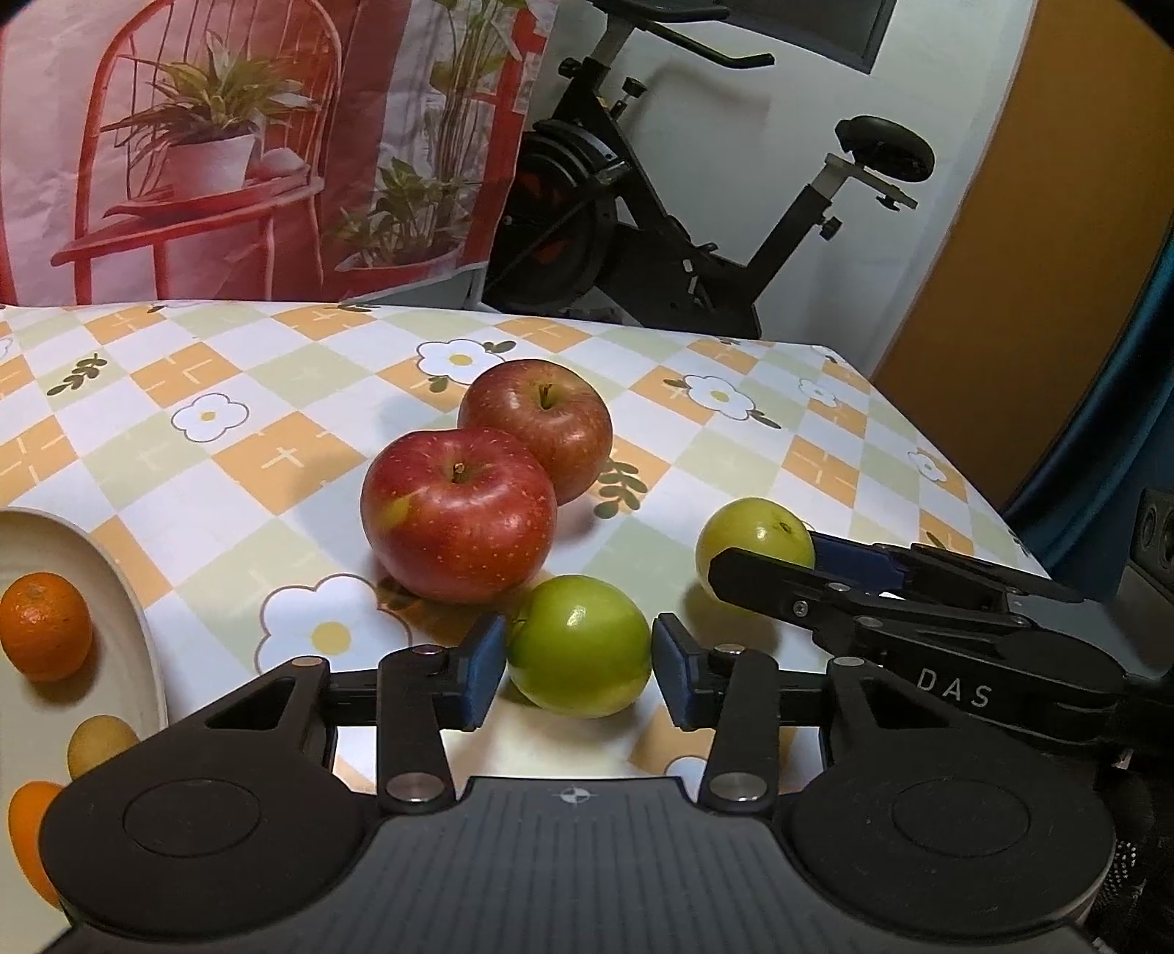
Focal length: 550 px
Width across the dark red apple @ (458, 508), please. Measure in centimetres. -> 6.4 centimetres wide.
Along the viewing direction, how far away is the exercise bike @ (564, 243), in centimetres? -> Estimated at 120.2 centimetres.
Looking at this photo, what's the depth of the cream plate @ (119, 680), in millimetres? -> Approximately 125 millimetres.
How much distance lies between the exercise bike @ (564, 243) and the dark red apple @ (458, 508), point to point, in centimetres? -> I'd say 120.1 centimetres.
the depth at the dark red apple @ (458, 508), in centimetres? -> Around 16.2 centimetres.
